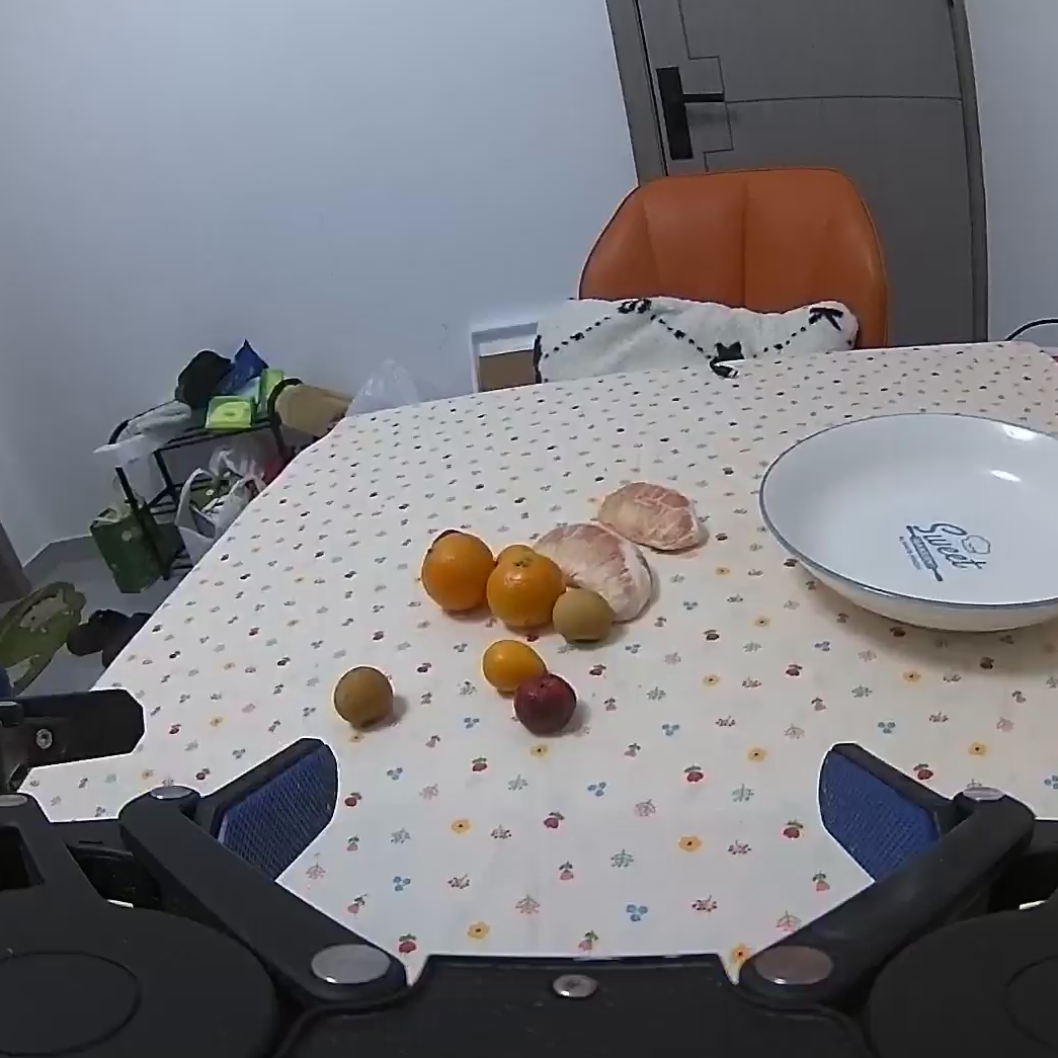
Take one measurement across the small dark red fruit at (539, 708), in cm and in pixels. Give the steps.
Actual size ≈ 2.6 cm
Edges: (523, 725), (566, 682)
Size in the image = √((566 − 523)² + (725 − 682)²) = 61 px
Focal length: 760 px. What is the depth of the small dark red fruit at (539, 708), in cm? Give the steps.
Depth = focal length × actual size / size in the image = 760 × 2.6 / 61 = 32.4 cm
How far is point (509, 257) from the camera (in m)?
1.82
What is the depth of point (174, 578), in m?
2.12
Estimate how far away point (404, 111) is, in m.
1.63
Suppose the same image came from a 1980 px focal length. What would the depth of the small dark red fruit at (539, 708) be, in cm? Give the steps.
Depth = focal length × actual size / size in the image = 1980 × 2.6 / 61 = 84.4 cm
